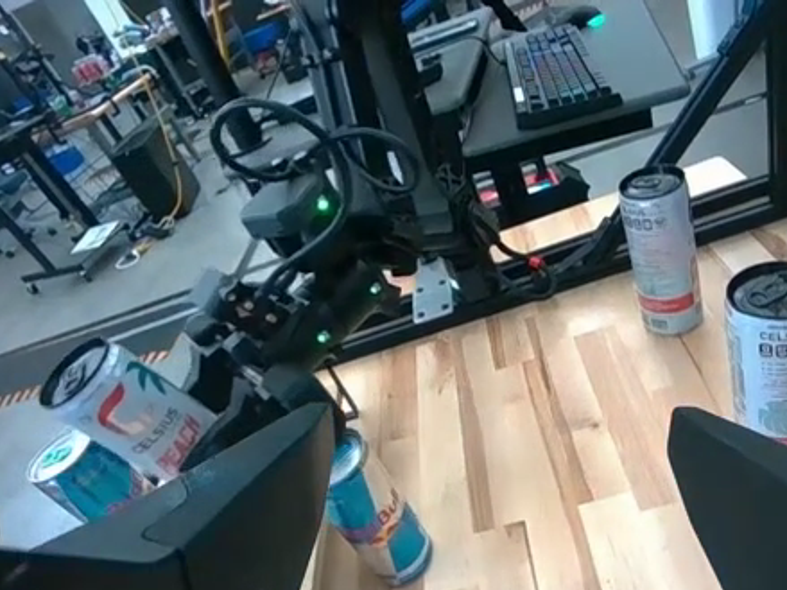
> If the silver-and-blue can at [370, 513] and the silver can at [108, 395] were swept rightward together in the camera's view, which of the silver-and-blue can at [370, 513] or the silver can at [108, 395] would be at the back, liable to be bumped from behind?
The silver can
> Which way could the silver-and-blue can at [370, 513] slide in the image and risk hitting the silver can at [108, 395], right or left?
Left
